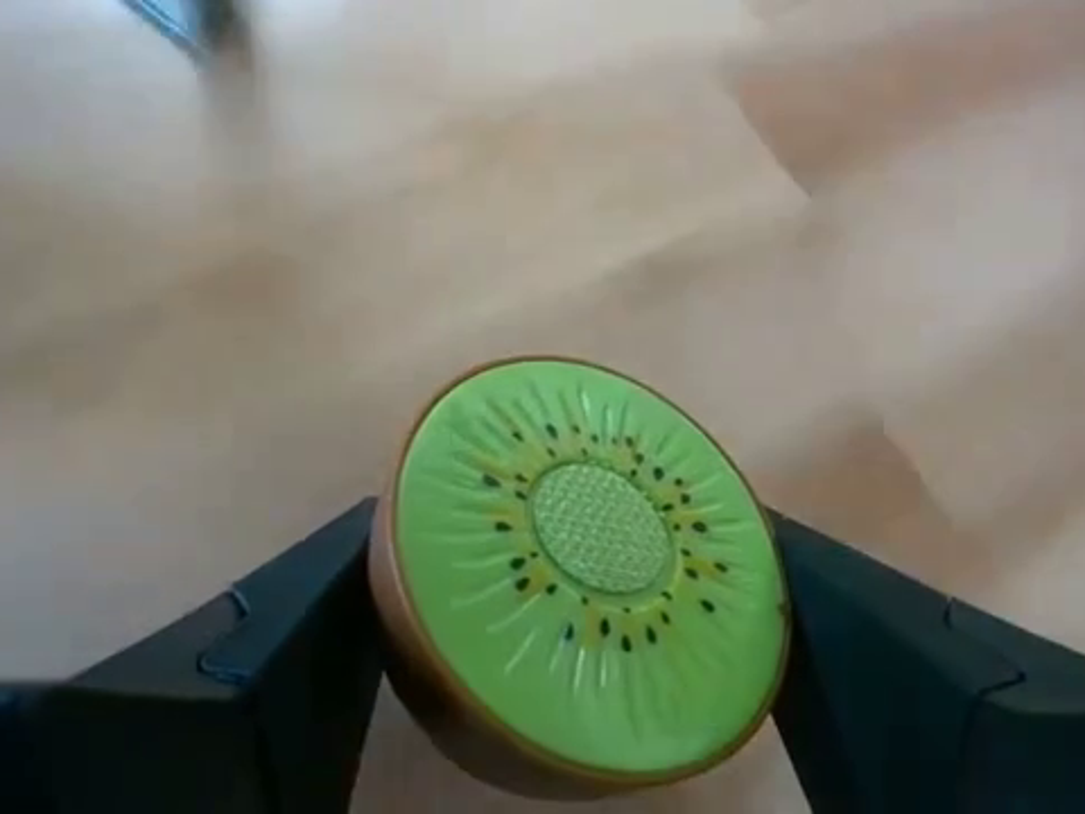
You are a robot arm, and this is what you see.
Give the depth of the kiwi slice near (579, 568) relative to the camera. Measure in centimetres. The kiwi slice near (579, 568) sits about 7.7 cm away.
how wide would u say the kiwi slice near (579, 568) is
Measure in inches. My estimate is 1.8 in.
